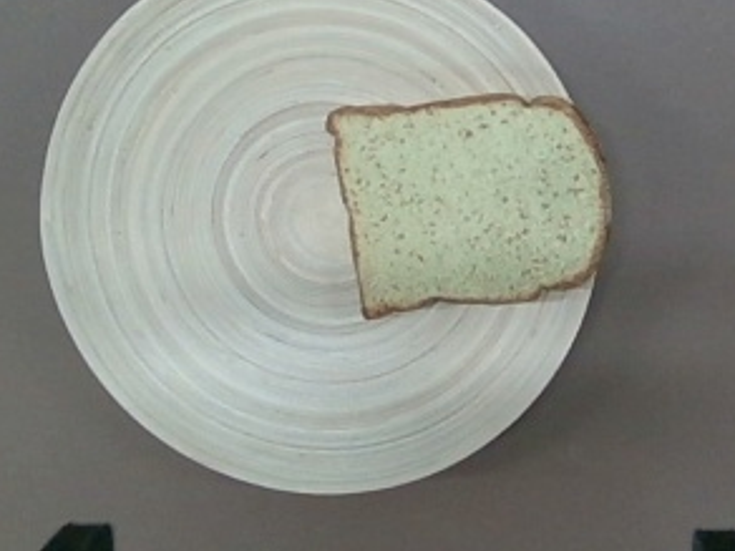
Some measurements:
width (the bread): 5.6 inches
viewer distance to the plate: 21.6 inches
